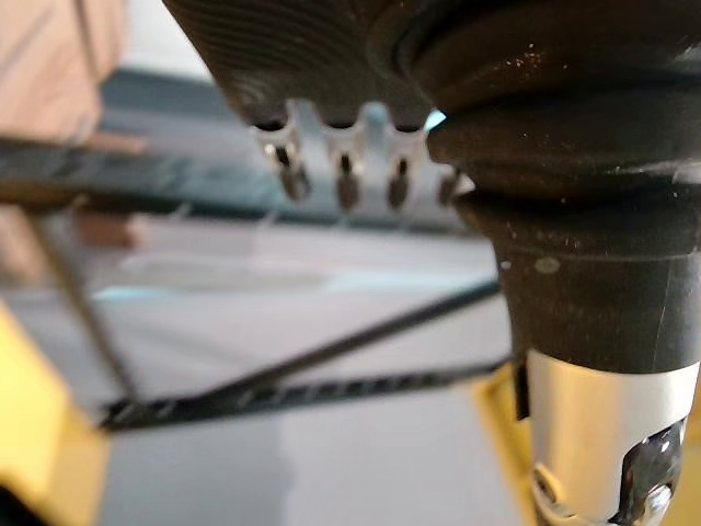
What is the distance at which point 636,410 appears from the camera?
0.225ft

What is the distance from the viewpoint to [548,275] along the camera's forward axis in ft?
0.21

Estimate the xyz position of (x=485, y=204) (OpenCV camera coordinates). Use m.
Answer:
(0.023, -0.013, 0.063)

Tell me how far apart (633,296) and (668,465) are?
4.6 cm

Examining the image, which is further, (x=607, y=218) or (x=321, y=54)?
(x=321, y=54)

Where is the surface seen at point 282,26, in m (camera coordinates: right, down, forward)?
(-0.017, -0.051, 0.069)

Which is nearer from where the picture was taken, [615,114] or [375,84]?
[615,114]

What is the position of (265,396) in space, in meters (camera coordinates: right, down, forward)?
(-0.169, 0.215, 0.582)

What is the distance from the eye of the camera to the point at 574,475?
0.254 ft

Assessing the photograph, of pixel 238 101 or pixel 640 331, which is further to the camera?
pixel 238 101

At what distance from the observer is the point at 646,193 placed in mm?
51

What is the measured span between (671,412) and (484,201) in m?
0.05

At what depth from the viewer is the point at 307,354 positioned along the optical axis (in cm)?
49.9

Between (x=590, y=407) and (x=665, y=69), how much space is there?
0.06 meters

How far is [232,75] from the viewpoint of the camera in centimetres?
8.3

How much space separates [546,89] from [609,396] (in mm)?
63

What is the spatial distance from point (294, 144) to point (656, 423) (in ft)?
0.43

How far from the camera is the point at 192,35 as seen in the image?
72 millimetres

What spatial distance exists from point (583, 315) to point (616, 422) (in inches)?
1.18

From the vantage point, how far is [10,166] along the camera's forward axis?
18.4 centimetres

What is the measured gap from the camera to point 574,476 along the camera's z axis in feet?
0.25
